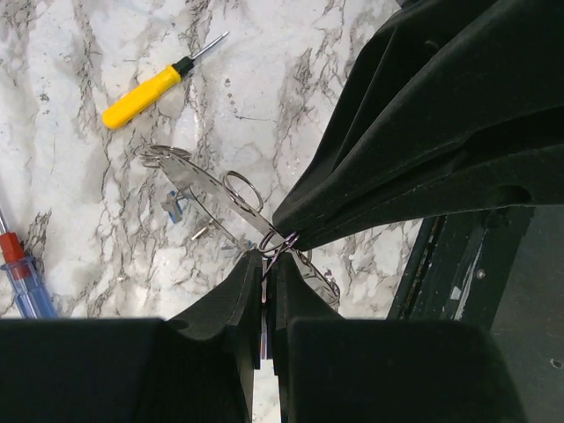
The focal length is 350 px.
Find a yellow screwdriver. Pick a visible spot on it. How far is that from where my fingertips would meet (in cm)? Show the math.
Where the fingertips would meet: pixel (269, 259), depth ≈ 14.9 cm
Yellow screwdriver: pixel (147, 92), depth ≈ 31.9 cm
Ahead = object depth - fingertip depth = 31.9 - 14.9 = 17.0 cm
Right of the fingertips ≈ -12.1 cm
Down from the fingertips ≈ -13.3 cm
Distance = √(ahead² + right² + down²) = √(17.0² + (-12.1)² + (-13.3)²) = 24.7 cm
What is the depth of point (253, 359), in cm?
9.1
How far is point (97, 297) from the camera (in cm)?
33.0
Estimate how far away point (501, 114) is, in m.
0.06
